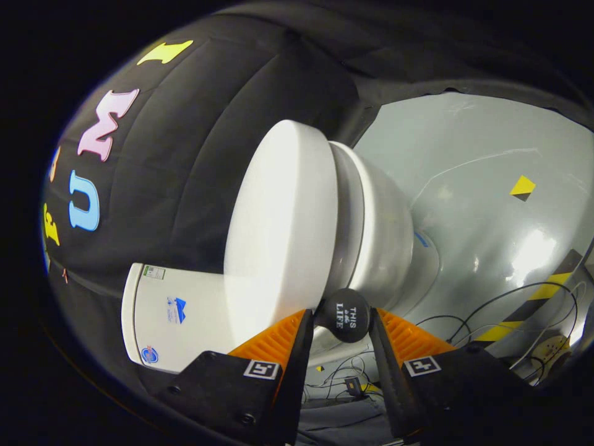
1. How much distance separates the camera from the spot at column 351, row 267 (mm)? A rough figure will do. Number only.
142
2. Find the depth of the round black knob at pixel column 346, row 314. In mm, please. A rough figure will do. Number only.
119
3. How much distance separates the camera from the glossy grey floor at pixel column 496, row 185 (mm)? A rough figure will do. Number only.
276
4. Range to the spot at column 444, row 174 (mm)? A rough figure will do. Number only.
403
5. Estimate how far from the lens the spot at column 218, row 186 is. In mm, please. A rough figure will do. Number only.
735
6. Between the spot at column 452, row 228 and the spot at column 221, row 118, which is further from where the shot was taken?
spot at column 221, row 118
